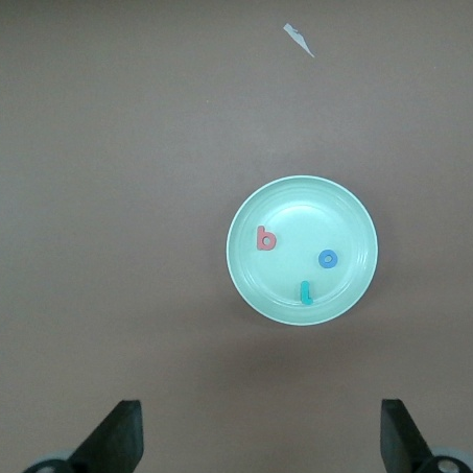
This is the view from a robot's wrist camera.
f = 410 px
Operator: How wide is the plate at x=302, y=240 from the gripper's point of view?
A) 9.1 cm B) 4.2 cm C) 19.7 cm
Robot: C) 19.7 cm
Operator: How far back from the lens is the plate at x=302, y=240?
A) 26.6 cm B) 54.8 cm C) 112.6 cm D) 13.0 cm
Robot: B) 54.8 cm
